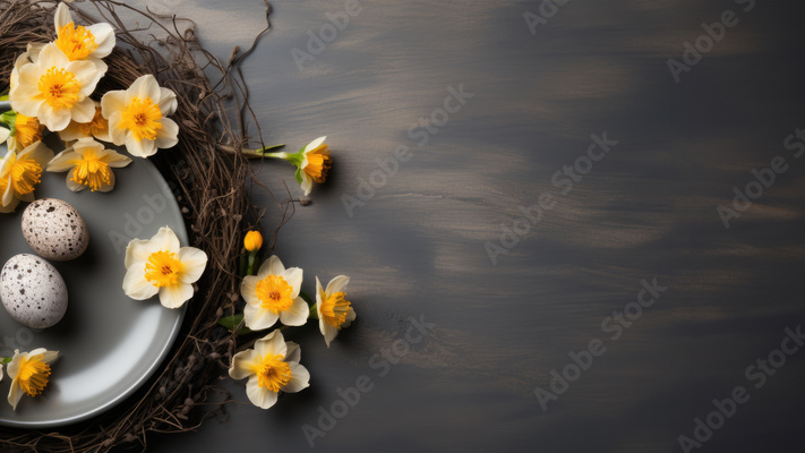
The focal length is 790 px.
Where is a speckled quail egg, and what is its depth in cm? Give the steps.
Pixel: (33, 291)
Endpoints: (11, 257), (54, 324)
Size in pixels = √((54 − 11)² + (324 − 257)²) = 80 px
True size ≈ 3.4 cm
Depth = focal length × true size / size in pixels = 790 × 3.4 / 80 = 33.6 cm
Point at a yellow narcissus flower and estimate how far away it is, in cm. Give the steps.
Pixel: (56, 90)
Endpoints: (13, 90), (94, 88)
Size in pixels = √((94 − 13)² + (90 − 88)²) = 81 px
True size ≈ 3.5 cm
Depth = focal length × true size / size in pixels = 790 × 3.5 / 81 = 34.1 cm
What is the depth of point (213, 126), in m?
0.390
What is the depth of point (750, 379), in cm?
40.6
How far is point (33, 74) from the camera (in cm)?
34.3
